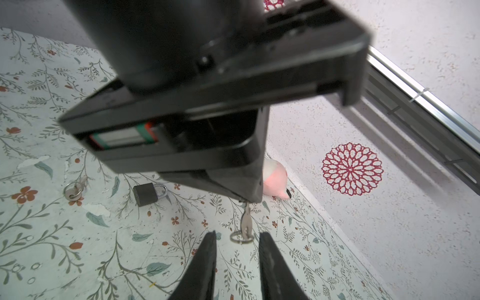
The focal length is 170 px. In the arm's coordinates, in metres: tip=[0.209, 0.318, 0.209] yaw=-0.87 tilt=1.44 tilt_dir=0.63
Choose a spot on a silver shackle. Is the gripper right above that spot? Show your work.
Silver shackle: pixel (165, 190)
Where the gripper would land: below the image
Gap right in the image ≈ -0.037 m
Gap up in the image ≈ 0.154 m
Image right, in the arm's axes = (cos(yaw), sin(yaw)) = (cos(-0.87), sin(-0.87)) = (0.645, -0.764)
Image up, in the arm's axes = (-sin(yaw), cos(yaw)) = (0.764, 0.645)
Move = gap right × image right + gap up × image up = -0.037 × (0.645, -0.764) + 0.154 × (0.764, 0.645) = (0.094, 0.128) m
New position = tip + move = (0.209, 0.318) + (0.094, 0.128) = (0.303, 0.446) m
Distance to move = √(0.094² + 0.128²) = 0.159 m
Lined up (within 0.02 m)? 0.159 ≥ 0.02, so no
